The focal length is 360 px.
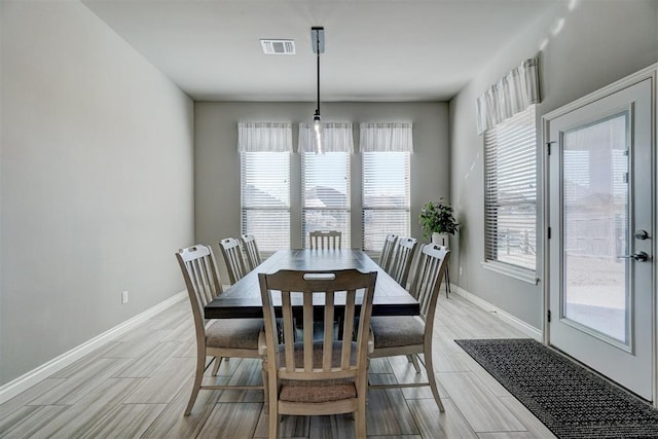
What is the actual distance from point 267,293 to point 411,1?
275 cm

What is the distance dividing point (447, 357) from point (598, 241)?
4.74ft

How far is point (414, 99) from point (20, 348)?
17.5 ft

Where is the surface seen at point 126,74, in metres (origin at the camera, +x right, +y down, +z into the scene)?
(-2.11, -1.51, 3.70)

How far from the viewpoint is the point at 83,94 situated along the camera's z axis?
3.04m

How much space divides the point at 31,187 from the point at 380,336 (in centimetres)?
258

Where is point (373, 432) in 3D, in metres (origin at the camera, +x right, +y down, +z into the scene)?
(0.24, 1.16, 1.93)

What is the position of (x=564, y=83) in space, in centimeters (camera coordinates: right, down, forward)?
(198, -114, 298)

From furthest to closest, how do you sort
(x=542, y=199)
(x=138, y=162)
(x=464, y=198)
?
(x=464, y=198)
(x=138, y=162)
(x=542, y=199)

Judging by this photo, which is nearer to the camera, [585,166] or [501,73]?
[585,166]

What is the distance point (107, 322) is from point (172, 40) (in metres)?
2.84

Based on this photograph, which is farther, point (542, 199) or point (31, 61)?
point (542, 199)

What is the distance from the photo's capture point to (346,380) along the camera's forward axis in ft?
5.49

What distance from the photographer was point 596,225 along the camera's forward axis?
262cm

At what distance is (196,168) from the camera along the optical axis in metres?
5.56

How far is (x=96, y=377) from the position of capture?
2604mm

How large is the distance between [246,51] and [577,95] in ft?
10.4

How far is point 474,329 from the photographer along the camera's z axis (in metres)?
3.65

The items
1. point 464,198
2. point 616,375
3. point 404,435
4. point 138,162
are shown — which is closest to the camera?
point 404,435

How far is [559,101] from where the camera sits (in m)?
3.05

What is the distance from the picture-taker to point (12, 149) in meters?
2.34

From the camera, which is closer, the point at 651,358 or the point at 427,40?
the point at 651,358

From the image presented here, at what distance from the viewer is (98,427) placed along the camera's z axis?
6.55ft
